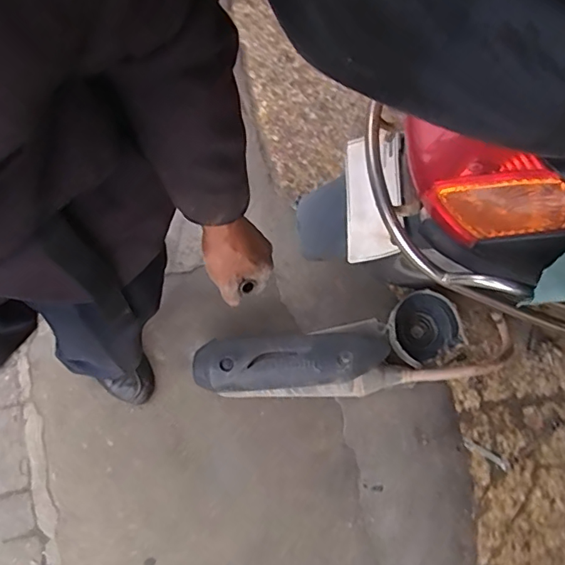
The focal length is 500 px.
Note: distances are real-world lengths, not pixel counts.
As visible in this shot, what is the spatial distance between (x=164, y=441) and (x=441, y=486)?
0.64 m

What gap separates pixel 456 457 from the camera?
3.751 feet

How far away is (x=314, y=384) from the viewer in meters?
1.01

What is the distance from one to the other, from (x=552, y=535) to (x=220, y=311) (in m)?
0.92

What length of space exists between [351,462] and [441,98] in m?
0.97

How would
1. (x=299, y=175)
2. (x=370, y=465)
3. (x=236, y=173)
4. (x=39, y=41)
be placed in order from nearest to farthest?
(x=39, y=41) < (x=236, y=173) < (x=370, y=465) < (x=299, y=175)

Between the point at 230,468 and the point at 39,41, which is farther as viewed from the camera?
the point at 230,468

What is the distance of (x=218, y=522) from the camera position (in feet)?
3.70

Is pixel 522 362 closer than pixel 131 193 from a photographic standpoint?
No

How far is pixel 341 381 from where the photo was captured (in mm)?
1023

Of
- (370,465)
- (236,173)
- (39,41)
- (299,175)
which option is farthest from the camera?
(299,175)

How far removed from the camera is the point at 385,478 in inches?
43.86

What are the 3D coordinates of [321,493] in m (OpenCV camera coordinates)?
(0.088, 0.473, 1.119)

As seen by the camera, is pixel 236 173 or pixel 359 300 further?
pixel 359 300

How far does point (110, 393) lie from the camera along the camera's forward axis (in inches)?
48.08

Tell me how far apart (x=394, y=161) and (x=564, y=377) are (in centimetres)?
80.7

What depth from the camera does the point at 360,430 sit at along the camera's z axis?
1.14 m

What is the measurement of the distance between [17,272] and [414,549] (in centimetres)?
101.9

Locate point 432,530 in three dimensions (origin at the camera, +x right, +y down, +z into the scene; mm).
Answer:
(330, 546, 1097)

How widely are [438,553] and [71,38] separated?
3.979ft

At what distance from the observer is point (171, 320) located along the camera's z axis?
3.998 feet

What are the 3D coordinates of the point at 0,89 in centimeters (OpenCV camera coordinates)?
(-9.2, -6.3, 16.3)

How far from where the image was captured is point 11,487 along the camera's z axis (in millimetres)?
1204
